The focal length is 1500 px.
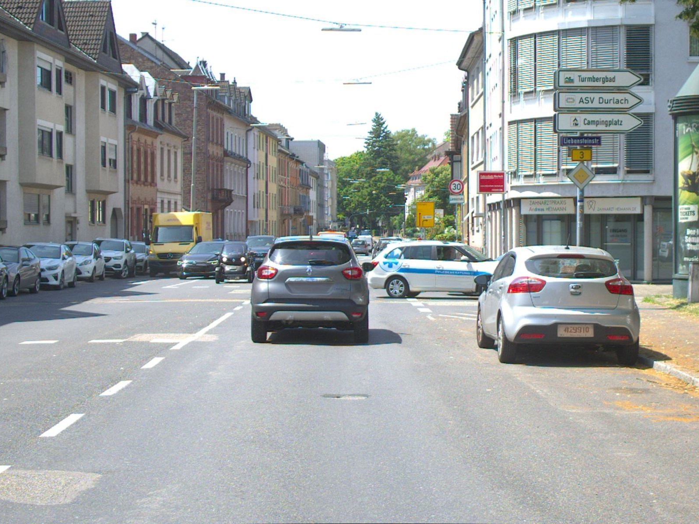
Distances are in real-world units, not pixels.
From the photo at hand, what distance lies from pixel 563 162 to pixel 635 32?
4.71m

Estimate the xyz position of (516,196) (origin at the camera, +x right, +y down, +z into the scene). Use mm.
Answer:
(5935, -2328, 53240)

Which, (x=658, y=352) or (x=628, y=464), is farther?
(x=658, y=352)

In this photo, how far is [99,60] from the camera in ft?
226

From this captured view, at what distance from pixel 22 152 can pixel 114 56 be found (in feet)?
52.2

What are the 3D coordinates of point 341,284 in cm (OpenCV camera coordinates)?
(-12, 32, 2130)

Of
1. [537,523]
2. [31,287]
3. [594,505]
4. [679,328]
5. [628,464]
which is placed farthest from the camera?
[31,287]

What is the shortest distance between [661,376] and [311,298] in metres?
5.77

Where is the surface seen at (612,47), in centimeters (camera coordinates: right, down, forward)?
(833, -674, 4726)

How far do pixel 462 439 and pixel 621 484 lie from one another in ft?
7.08

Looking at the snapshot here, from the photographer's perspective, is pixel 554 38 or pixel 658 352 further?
pixel 554 38

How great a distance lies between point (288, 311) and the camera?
837 inches

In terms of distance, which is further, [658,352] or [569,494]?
[658,352]

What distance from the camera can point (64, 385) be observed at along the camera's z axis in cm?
1550

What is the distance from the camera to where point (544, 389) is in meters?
15.5

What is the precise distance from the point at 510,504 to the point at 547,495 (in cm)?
53

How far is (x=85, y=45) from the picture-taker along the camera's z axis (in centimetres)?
6651

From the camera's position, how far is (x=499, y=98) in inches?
2482

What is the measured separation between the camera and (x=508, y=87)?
57.7 metres

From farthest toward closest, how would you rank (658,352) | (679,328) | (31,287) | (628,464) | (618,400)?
(31,287) → (679,328) → (658,352) → (618,400) → (628,464)

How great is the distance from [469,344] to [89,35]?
178ft

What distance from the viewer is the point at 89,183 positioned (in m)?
70.5

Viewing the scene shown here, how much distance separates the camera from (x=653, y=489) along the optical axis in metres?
9.27
